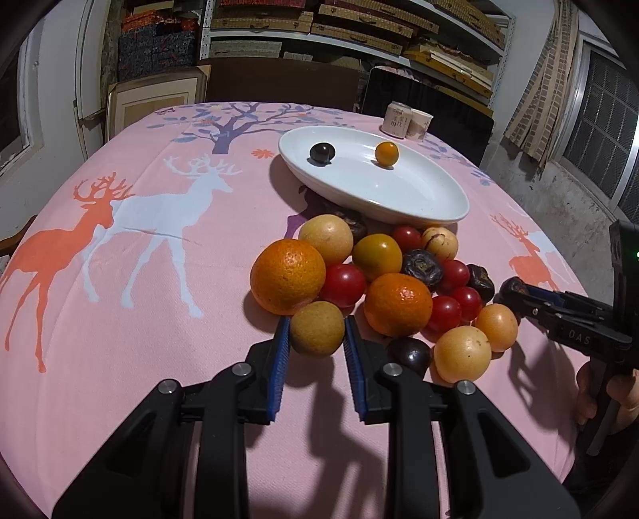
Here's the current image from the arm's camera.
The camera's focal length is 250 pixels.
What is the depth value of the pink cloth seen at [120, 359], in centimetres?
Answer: That's 10.3 centimetres.
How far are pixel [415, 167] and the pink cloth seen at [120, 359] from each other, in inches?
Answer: 17.1 inches or so.
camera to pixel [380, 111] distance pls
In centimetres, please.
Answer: I'd estimate 116.1 centimetres.
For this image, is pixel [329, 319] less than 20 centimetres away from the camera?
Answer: Yes
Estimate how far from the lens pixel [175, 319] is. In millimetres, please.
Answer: Roughly 132 millimetres from the viewpoint.
